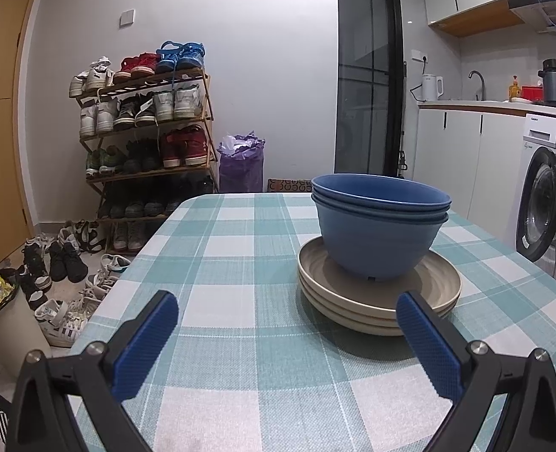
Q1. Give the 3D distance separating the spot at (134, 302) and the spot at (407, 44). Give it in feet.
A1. The distance separating the spot at (134, 302) and the spot at (407, 44) is roughly 8.1 feet.

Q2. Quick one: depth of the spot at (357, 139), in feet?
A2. The range from the camera to the spot at (357, 139) is 6.5 feet.

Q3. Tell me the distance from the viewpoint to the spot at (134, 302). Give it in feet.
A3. The spot at (134, 302) has a depth from the camera of 0.9 feet.

